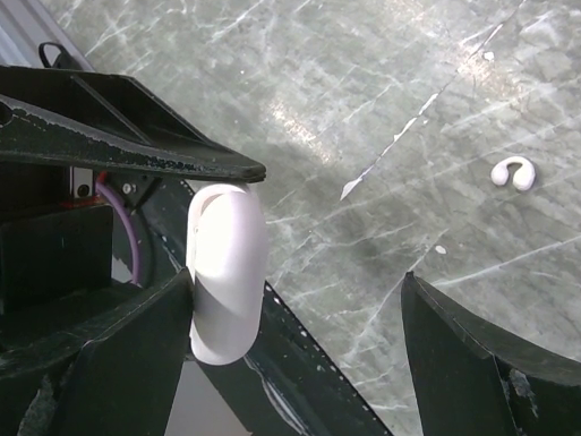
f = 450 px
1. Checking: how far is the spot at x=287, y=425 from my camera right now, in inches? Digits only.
15.6
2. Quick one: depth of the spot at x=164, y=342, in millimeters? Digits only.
122
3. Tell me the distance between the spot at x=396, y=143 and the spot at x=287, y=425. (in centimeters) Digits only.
26.5
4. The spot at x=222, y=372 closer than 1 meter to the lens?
yep
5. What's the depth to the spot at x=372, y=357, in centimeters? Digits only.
36.0
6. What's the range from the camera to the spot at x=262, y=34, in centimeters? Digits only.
39.7
